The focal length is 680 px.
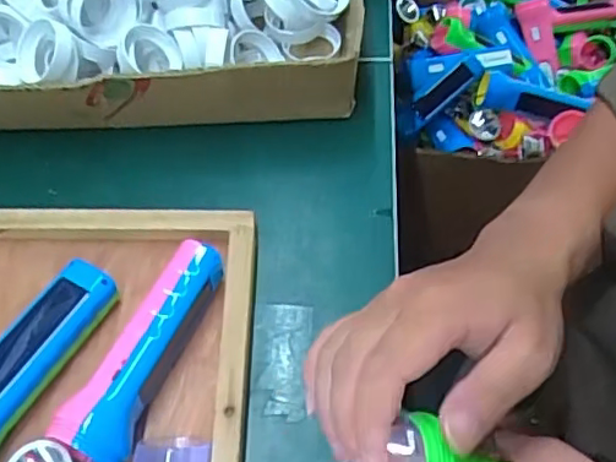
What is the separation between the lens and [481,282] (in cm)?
30.7

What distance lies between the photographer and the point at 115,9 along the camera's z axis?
55.7 cm

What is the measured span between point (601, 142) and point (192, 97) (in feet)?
1.01

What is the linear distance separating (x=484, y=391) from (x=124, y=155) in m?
0.40

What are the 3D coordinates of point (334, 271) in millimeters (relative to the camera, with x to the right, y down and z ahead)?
(20, 30, 522)

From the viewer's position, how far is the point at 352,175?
22.59 inches

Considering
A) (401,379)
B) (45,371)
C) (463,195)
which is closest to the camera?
(401,379)

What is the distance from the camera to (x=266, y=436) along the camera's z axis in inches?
17.99

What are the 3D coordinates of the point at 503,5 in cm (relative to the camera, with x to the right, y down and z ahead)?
(31.1, -35.8, 107.2)

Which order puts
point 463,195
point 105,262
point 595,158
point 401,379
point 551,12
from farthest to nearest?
point 551,12 → point 463,195 → point 105,262 → point 595,158 → point 401,379

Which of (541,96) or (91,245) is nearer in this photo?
(91,245)

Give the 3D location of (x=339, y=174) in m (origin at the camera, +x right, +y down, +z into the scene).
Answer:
(0.027, -0.048, 0.575)

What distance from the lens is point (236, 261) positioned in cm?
50.1

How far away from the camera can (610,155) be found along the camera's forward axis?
401 mm

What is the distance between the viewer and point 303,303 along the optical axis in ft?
1.67

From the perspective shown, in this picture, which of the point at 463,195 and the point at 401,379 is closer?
the point at 401,379

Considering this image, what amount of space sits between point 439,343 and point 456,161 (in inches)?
23.85

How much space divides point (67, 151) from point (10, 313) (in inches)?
5.99

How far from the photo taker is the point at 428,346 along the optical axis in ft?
0.96

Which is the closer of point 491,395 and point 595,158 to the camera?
point 491,395

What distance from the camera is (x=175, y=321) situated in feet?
1.50

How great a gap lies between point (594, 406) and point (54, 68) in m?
0.45

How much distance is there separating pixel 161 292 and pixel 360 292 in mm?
148
